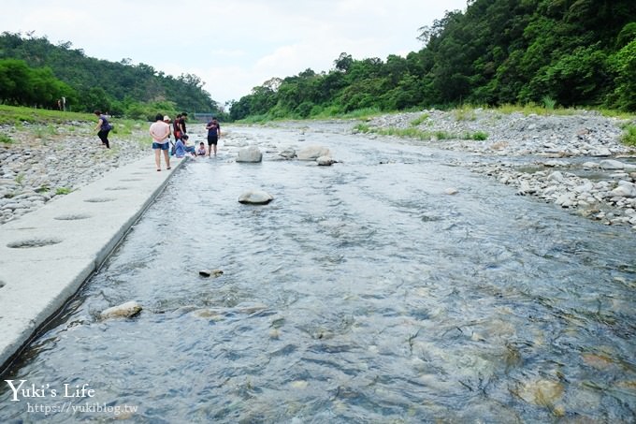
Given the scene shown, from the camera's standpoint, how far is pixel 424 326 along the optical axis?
348 centimetres

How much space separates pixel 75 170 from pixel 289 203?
776cm

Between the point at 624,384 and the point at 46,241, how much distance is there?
592cm

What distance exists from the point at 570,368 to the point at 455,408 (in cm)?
102

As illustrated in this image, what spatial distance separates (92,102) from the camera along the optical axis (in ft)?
201

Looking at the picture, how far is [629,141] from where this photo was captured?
1508 centimetres

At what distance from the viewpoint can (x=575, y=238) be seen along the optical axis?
584 centimetres

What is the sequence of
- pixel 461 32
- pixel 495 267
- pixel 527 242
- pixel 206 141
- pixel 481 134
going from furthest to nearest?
pixel 461 32 → pixel 206 141 → pixel 481 134 → pixel 527 242 → pixel 495 267

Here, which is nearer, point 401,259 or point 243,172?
point 401,259

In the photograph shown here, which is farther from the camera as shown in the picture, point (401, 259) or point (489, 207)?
point (489, 207)

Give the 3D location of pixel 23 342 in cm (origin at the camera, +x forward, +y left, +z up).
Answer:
(303, 221, -98)

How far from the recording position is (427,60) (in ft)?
165

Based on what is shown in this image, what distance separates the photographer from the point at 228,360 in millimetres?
3025

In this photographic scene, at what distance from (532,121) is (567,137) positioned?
3231 millimetres

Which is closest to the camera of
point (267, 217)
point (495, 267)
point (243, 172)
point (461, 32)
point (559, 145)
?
point (495, 267)

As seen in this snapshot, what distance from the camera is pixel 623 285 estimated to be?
4250 mm

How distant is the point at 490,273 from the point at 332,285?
183 centimetres

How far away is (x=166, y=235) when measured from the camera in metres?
6.16

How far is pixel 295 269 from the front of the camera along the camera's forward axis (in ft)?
15.8

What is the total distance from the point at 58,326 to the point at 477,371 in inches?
134

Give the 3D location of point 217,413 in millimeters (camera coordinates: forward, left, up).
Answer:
(2498, 622, -1245)

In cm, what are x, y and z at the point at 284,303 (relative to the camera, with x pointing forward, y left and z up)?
(391, 32, -89)

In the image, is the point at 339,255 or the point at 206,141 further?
the point at 206,141
